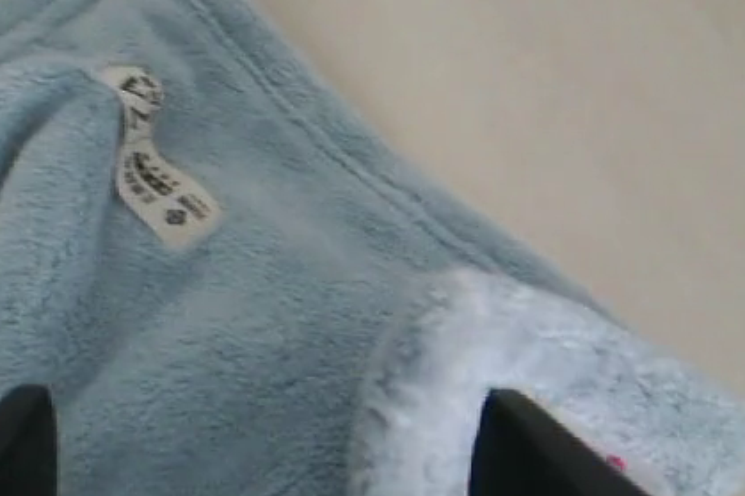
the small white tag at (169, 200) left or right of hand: left
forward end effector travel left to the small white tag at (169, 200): 13cm
